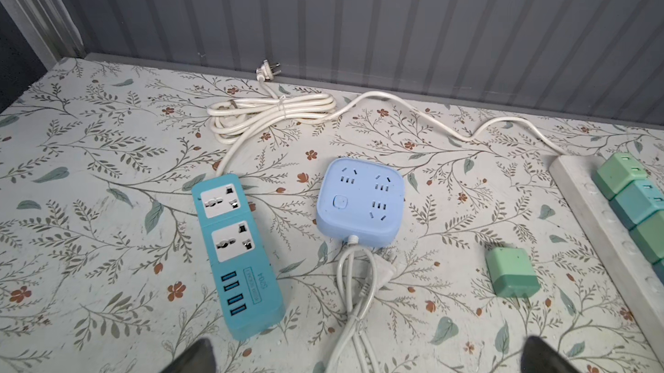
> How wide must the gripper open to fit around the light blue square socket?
Roughly 10 centimeters.
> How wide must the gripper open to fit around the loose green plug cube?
Roughly 5 centimeters.
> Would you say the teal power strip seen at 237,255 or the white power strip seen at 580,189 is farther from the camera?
Farther: the white power strip
